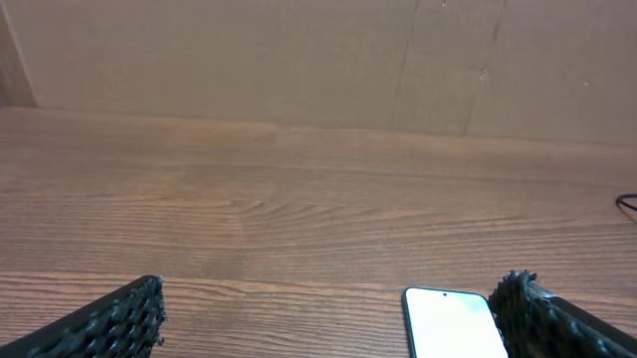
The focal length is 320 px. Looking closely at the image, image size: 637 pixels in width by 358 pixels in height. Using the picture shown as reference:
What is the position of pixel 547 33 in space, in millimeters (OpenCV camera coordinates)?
(387, -248, 541)

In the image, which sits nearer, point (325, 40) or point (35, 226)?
point (35, 226)

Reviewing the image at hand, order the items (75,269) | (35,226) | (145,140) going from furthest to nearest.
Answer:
(145,140) → (35,226) → (75,269)

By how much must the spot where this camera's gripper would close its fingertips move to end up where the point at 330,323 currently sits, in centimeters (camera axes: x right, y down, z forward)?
(1.1, 8.5, 17.1)

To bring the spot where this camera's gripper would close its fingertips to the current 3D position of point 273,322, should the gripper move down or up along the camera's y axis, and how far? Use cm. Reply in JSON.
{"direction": "down", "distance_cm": 8.3}

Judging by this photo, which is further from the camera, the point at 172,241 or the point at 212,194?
the point at 212,194

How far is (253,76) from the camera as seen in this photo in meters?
0.569

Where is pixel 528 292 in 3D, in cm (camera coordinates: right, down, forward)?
(5.5, 3.0, 8.4)

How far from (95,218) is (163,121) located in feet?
0.888

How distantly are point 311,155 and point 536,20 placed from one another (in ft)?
1.440

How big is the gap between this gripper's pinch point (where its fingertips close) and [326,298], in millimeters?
205

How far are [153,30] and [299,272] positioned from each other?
475 millimetres

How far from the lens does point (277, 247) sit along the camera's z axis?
33.7cm

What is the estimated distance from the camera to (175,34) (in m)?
0.532

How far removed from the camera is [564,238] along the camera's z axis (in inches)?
15.03

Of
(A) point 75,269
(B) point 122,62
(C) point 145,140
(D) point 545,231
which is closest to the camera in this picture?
(A) point 75,269

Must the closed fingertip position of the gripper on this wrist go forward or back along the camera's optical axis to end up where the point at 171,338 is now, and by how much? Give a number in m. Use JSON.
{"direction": "forward", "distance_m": 0.151}

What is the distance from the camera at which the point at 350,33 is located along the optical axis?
0.537m

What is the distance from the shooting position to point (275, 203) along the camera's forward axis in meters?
0.401

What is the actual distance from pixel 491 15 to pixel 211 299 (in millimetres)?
585

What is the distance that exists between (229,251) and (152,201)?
133mm

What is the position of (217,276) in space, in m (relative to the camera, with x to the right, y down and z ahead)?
(-0.095, 0.090, 0.299)

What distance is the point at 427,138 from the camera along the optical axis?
599 mm

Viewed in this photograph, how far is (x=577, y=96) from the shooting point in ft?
1.961

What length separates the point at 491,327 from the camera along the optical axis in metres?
0.268

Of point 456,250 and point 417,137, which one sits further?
point 417,137

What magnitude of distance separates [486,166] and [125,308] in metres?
0.553
